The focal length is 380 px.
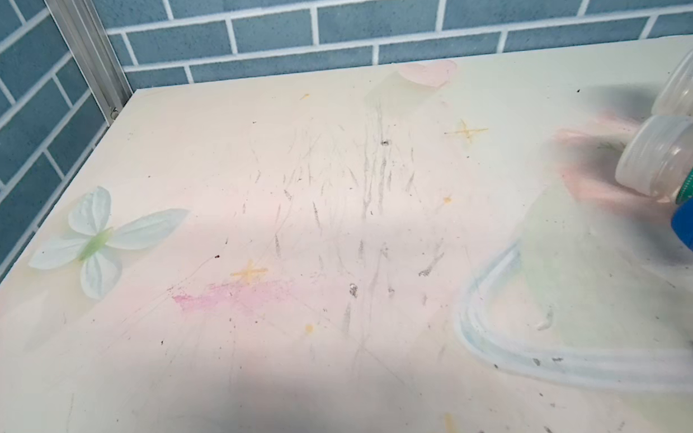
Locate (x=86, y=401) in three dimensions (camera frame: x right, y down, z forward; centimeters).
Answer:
(-13.8, 9.2, 17.3)

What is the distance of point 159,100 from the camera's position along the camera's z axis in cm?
38.6

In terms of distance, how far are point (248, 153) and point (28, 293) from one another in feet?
0.62

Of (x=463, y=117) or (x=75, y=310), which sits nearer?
(x=75, y=310)

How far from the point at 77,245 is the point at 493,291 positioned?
28.0cm

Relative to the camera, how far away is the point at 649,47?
385 mm

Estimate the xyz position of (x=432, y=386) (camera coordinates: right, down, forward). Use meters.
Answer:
(0.039, 0.076, 0.184)

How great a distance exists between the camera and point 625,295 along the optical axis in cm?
21.8

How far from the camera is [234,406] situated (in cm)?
17.4

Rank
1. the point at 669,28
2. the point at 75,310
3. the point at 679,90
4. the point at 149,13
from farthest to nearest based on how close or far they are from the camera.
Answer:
the point at 669,28 > the point at 149,13 > the point at 679,90 > the point at 75,310

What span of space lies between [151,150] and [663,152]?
14.21 inches

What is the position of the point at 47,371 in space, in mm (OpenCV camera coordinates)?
(-172, 83, 185)

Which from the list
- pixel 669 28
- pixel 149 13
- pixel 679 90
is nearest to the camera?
pixel 679 90

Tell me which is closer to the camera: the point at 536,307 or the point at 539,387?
the point at 539,387

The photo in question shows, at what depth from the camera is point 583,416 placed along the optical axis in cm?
17.7

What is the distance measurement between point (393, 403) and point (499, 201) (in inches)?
5.75

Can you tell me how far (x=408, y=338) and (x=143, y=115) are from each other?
1.098 feet

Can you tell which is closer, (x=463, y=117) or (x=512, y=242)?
(x=512, y=242)

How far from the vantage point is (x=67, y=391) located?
17.7cm

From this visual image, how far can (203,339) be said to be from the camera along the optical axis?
0.20 metres

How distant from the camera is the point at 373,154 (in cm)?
30.6

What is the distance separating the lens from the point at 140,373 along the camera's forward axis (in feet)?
0.60

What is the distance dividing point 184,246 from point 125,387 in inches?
3.69
